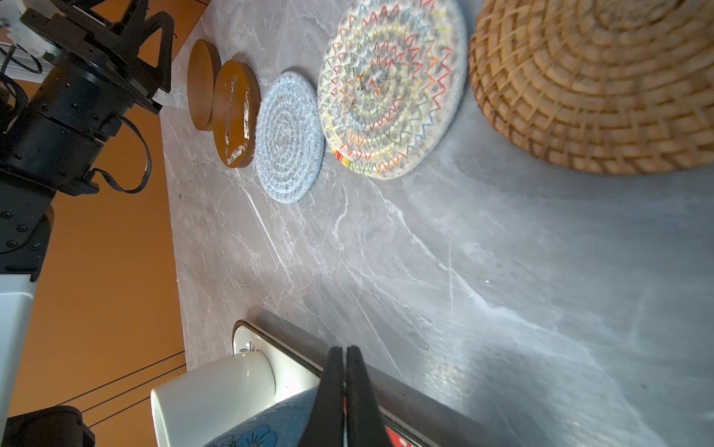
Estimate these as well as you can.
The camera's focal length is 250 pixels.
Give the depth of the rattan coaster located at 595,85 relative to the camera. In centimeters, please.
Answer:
9.0 cm
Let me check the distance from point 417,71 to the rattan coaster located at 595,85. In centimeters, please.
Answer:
7.4 cm
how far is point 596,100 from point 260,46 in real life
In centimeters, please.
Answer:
26.9 cm
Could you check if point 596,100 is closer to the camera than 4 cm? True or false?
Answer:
False
